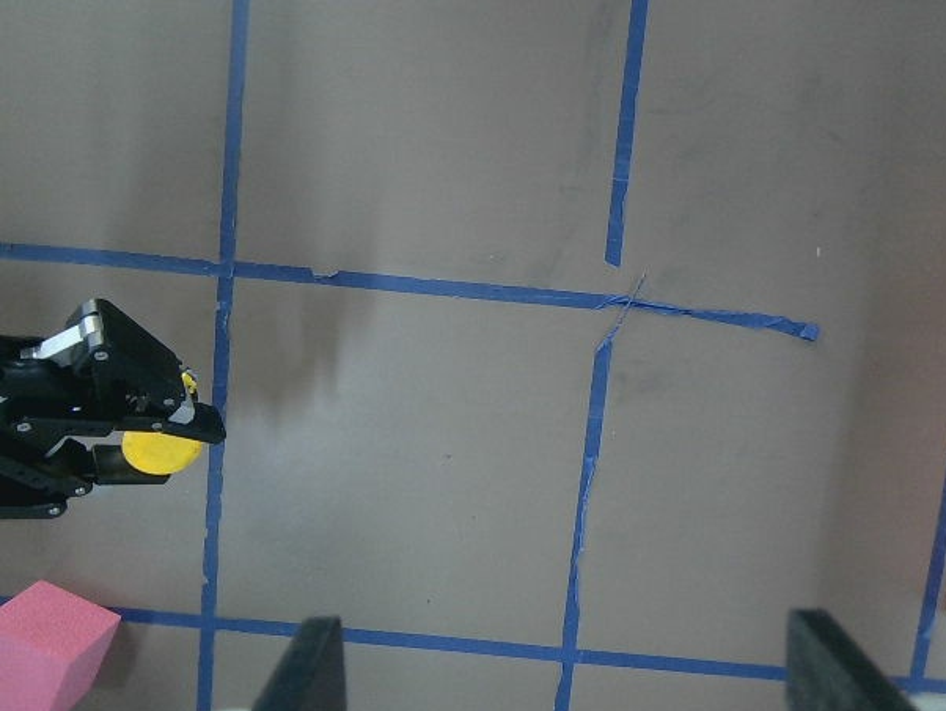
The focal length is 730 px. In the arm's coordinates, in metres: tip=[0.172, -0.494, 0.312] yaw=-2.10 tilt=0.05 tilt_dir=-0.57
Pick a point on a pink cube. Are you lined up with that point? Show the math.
Pink cube: at (54, 633)
Going straight down, the gripper lands at: (528, 430)
Offset right in the picture: about -0.295 m
Offset up in the picture: about -0.113 m
Picture right, in the arm's axes = (cos(yaw), sin(yaw)) = (cos(-2.10), sin(-2.10)) = (-0.505, -0.863)
Picture up, in the arm's axes = (-sin(yaw), cos(yaw)) = (0.863, -0.505)
Move = offset right * picture right + offset up * picture up = -0.295 * (-0.505, -0.863) + (-0.113) * (0.863, -0.505) = (0.051, 0.312) m
New position = tip + move = (0.172, -0.494) + (0.051, 0.312) = (0.223, -0.182) m
Length of the move = sqrt(0.051^2 + 0.312^2) = 0.316 m
Lined up (within 0.02 m)? 0.316 >= 0.02, so no
